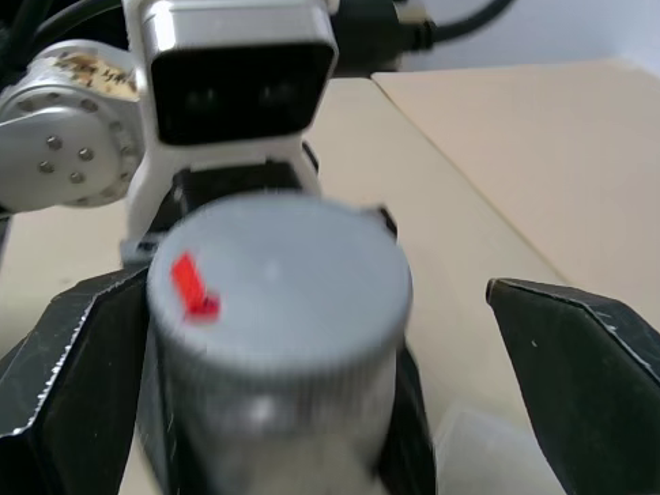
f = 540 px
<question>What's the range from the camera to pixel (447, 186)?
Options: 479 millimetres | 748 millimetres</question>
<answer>479 millimetres</answer>
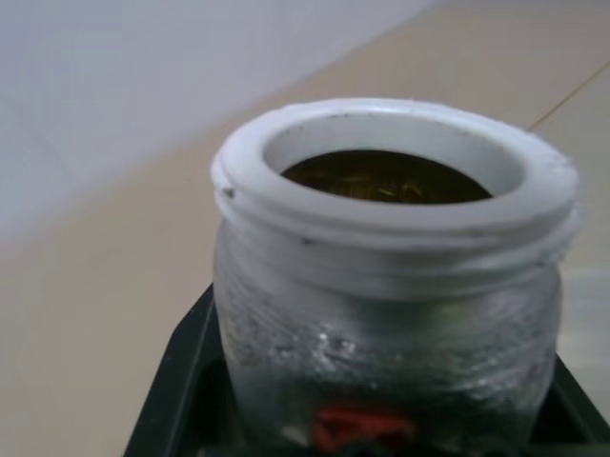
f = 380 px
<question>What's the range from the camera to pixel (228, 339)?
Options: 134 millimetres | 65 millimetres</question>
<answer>65 millimetres</answer>
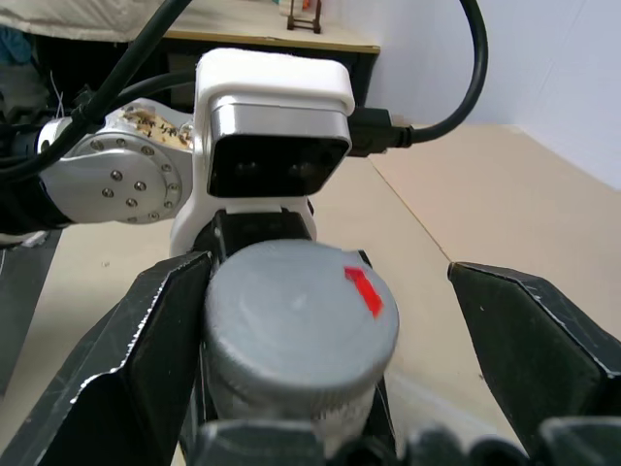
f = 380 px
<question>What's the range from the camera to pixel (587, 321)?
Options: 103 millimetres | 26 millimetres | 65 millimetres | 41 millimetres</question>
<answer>65 millimetres</answer>
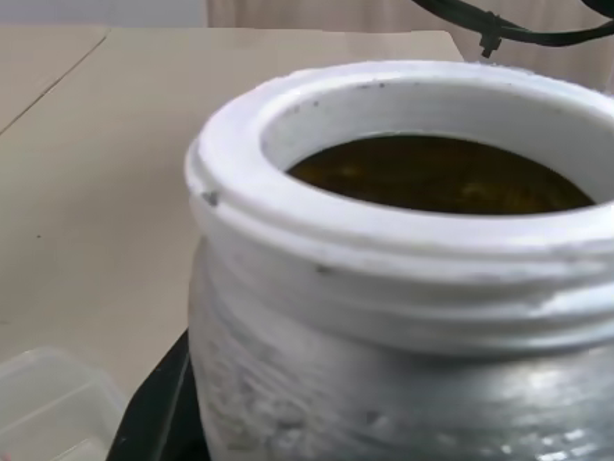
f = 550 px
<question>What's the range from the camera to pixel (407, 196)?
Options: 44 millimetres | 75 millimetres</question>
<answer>75 millimetres</answer>
